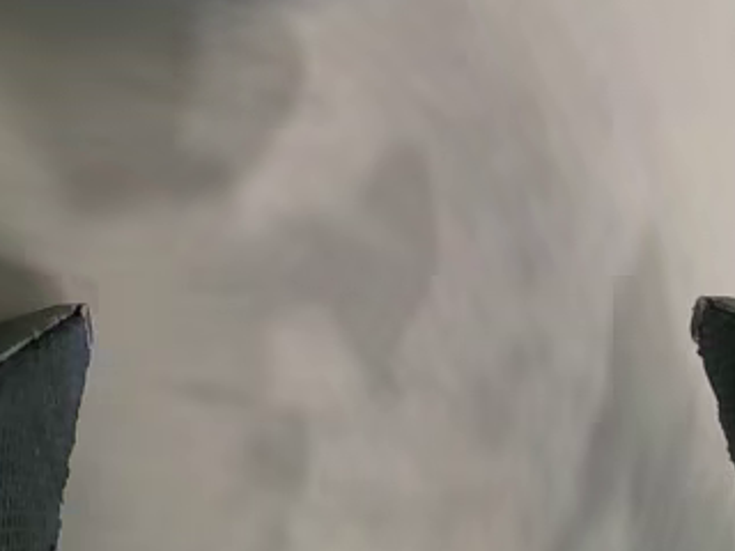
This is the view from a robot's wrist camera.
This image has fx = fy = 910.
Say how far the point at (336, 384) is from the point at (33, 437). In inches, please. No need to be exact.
3 inches
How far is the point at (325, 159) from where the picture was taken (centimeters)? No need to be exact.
14 centimeters
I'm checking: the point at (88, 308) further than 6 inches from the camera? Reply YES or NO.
NO
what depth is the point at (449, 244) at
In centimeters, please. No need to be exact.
18 centimeters
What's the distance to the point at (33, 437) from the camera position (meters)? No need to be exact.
0.08 meters
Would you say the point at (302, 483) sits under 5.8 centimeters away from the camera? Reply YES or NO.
NO
